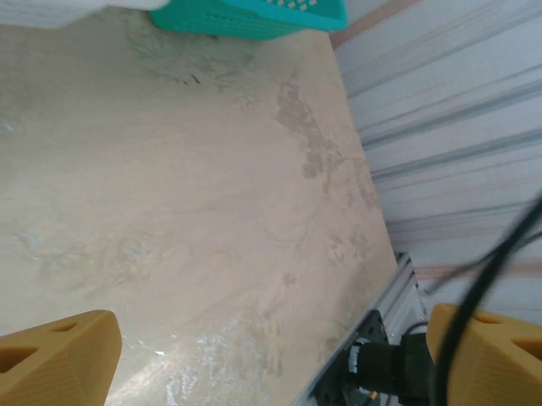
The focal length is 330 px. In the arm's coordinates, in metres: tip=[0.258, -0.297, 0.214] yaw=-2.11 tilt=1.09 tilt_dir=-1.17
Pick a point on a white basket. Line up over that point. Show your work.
White basket: pixel (64, 13)
Spot straight below the gripper: (47, 317)
Gap right in the picture ≈ -0.046 m (as if seen from straight overhead; perspective puts the point's pixel right of the landing spot)
Gap up in the picture ≈ 0.187 m
Picture right, in the arm's axes = (cos(yaw), sin(yaw)) = (cos(-2.11), sin(-2.11)) = (-0.513, -0.858)
Picture up, in the arm's axes = (-sin(yaw), cos(yaw)) = (0.858, -0.513)
Move = gap right × picture right + gap up × picture up = -0.046 × (-0.513, -0.858) + 0.187 × (0.858, -0.513) = (0.184, -0.056) m
New position = tip + move = (0.258, -0.297) + (0.184, -0.056) = (0.442, -0.353) m
Length of the move = √(0.184² + (-0.056)²) = 0.192 m
Lined up to begin with (within 0.02 m)? 0.192 ≥ 0.02, so no
